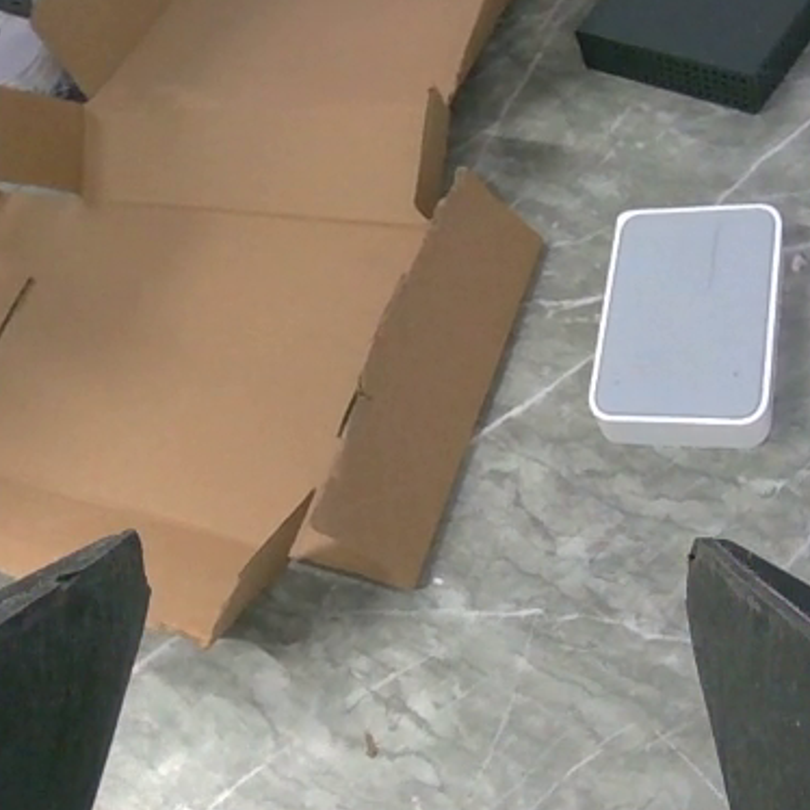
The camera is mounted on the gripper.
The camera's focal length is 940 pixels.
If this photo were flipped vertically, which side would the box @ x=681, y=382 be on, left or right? Right
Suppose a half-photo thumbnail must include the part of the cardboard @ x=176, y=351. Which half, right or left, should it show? Left
